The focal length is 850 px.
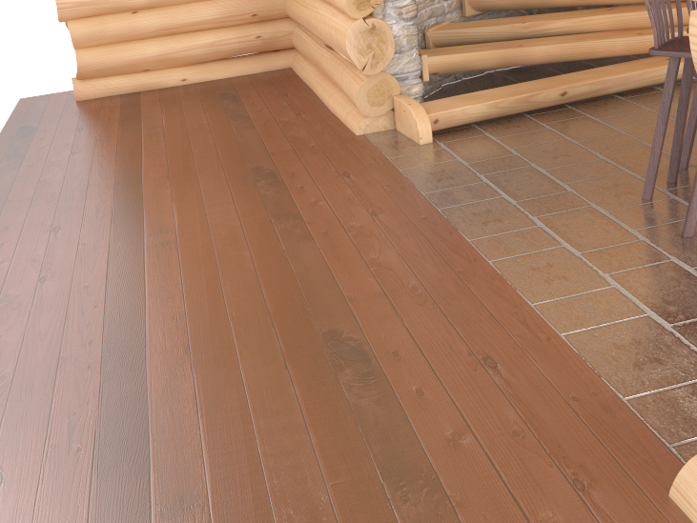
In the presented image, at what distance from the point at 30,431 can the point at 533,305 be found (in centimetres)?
221

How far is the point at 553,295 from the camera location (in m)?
3.89

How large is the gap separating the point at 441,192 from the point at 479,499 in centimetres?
283

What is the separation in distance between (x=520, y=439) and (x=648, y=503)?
0.51 m

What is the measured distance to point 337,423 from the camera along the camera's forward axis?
3.19 metres

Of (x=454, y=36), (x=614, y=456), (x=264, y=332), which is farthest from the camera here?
(x=454, y=36)

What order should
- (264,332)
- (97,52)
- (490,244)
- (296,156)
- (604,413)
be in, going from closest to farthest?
(604,413) → (264,332) → (490,244) → (296,156) → (97,52)

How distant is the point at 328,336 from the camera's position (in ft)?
12.5

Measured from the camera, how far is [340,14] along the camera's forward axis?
670 centimetres

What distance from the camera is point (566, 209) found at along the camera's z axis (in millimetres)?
4800

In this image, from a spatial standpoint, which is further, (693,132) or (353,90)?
(353,90)

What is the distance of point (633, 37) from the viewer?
681cm

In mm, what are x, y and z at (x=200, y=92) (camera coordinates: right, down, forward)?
(-1514, -1732, 8733)

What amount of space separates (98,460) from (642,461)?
6.38 ft

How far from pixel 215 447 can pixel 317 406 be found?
1.38ft

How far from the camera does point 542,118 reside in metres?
6.47

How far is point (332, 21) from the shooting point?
6.83m

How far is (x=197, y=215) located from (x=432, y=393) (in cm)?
263

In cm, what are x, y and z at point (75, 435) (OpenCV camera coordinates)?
(-107, 68, 334)

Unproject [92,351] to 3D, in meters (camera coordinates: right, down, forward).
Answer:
(-1.18, 0.42, 3.96)

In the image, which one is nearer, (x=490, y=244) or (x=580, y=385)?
(x=580, y=385)

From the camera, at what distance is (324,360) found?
3.62 metres
